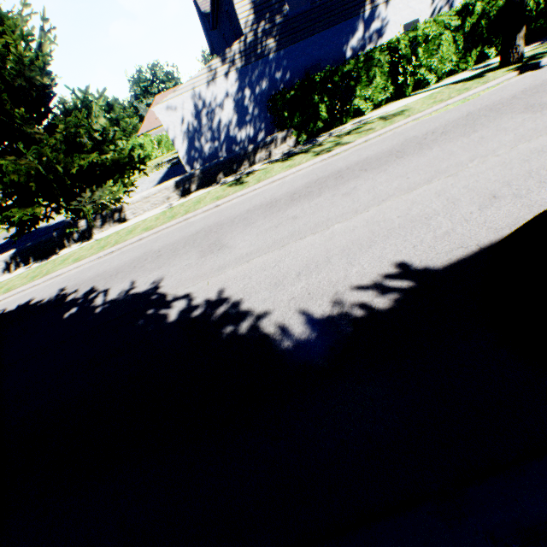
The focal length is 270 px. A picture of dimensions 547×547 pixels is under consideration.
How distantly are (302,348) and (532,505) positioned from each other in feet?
6.66

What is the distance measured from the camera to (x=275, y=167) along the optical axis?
9797 mm

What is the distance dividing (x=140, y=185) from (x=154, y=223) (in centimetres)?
1270

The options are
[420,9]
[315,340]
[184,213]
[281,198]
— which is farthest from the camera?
[420,9]

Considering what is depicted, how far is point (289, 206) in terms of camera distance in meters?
6.73

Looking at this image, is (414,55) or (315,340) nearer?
(315,340)

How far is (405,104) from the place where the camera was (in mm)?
10414

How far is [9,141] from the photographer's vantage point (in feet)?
31.4

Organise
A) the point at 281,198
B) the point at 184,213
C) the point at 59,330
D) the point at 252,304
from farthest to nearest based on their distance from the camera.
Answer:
the point at 184,213 → the point at 281,198 → the point at 59,330 → the point at 252,304

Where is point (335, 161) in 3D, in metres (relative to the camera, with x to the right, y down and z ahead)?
(1.89, -3.43, 8.35)

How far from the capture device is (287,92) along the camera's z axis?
10.8m

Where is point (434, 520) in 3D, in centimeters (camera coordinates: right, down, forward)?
(103, 157, 174)

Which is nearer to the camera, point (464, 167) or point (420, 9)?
point (464, 167)

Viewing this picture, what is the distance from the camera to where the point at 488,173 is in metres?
4.70

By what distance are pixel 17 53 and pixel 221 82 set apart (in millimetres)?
7244

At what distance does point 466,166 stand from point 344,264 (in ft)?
11.1

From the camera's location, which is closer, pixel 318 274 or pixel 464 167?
pixel 318 274

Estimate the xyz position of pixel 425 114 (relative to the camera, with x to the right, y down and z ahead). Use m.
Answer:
(4.84, -5.09, 8.73)

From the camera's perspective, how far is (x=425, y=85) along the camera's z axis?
11398 millimetres

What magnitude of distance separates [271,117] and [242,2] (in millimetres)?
4328

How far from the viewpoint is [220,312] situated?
4.27 meters

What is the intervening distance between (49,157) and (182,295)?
8.47m

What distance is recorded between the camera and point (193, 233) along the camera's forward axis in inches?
302
